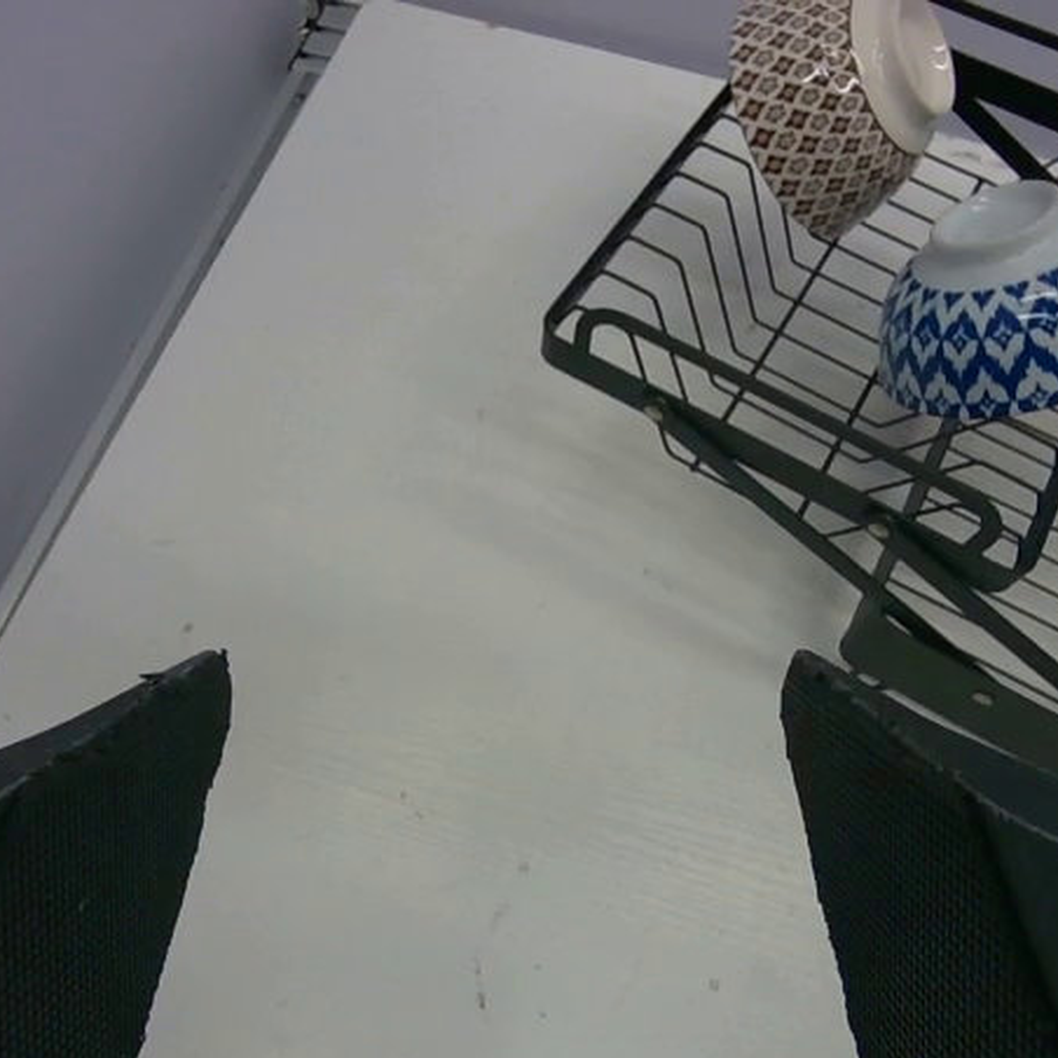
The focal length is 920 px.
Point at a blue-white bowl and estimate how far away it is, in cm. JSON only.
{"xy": [1038, 293], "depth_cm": 33.4}
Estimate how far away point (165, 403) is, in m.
0.48
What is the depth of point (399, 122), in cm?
57.6
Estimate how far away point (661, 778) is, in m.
0.41
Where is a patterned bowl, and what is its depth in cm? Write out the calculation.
Position in the image: (841, 83)
Edges: (740, 120), (935, 120)
Span in pixels = 935 - 740 = 195 px
Real span ≈ 8.4 cm
Distance = focal length × real span / span in pixels = 920 × 8.4 / 195 = 39.6 cm
